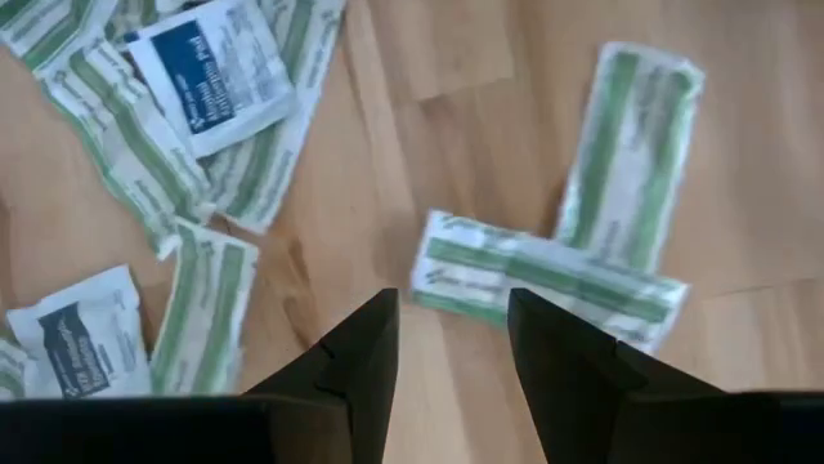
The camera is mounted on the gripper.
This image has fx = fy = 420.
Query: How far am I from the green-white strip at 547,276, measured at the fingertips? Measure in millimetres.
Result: approximately 49 mm
